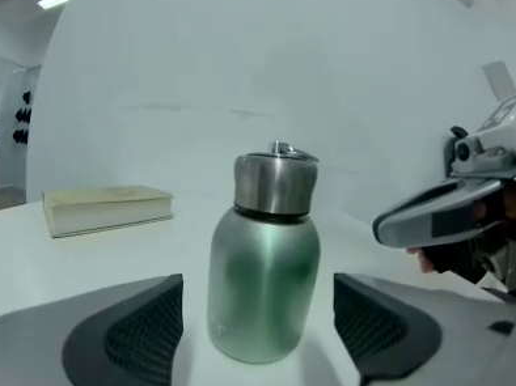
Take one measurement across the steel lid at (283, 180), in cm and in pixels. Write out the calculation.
Physical size ≈ 4.8 cm
Edges: (233, 172), (314, 185)
Size in the image = √((314 - 233)² + (185 - 172)²) = 82 px
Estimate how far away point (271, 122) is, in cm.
65.0
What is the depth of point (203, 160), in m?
0.64
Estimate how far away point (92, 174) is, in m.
0.61
